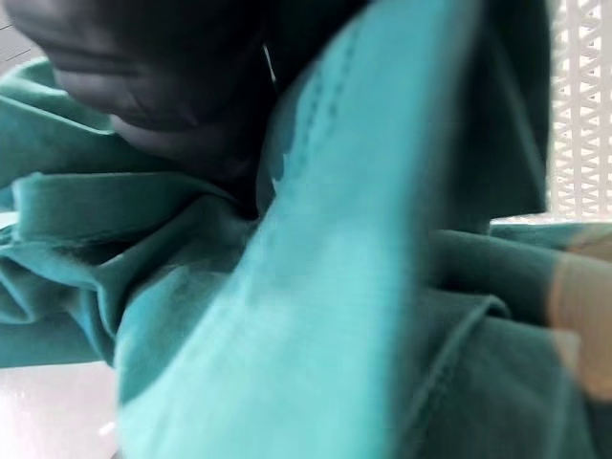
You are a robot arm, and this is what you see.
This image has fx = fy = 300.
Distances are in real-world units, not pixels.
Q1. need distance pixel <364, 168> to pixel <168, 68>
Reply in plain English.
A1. That's roughly 39 millimeters.

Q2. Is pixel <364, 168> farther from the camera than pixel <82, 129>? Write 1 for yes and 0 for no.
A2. 0

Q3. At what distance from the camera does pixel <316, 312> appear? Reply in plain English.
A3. About 42 millimeters.

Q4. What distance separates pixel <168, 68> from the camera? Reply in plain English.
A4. Depth: 53 millimeters.

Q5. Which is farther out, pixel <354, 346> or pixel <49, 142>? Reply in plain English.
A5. Pixel <49, 142> is the farther one.

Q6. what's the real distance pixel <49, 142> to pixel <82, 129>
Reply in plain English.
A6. Close to 7 millimeters.

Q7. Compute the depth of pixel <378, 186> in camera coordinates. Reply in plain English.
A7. Maybe 45 millimeters.

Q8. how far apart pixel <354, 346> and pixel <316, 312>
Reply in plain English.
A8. Close to 7 millimeters.

